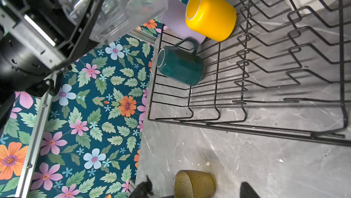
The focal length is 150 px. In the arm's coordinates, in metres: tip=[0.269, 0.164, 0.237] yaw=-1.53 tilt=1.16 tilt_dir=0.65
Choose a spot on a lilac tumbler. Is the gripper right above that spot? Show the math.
Lilac tumbler: pixel (179, 19)
Spot straight below the gripper: (190, 189)
Gap right in the picture ≈ -0.160 m
Gap up in the picture ≈ 0.347 m
Picture right, in the arm's axes = (cos(yaw), sin(yaw)) = (cos(-1.53), sin(-1.53)) = (0.041, -0.999)
Picture up, in the arm's axes = (-sin(yaw), cos(yaw)) = (0.999, 0.041)
Move = gap right × picture right + gap up × picture up = -0.160 × (0.041, -0.999) + 0.347 × (0.999, 0.041) = (0.340, 0.174) m
Goal = tip + move = (0.269, 0.164) + (0.340, 0.174) = (0.609, 0.338) m
Length of the move = √(0.340² + 0.174²) = 0.382 m
Lined up (within 0.02 m)? 0.382 ≥ 0.02, so no
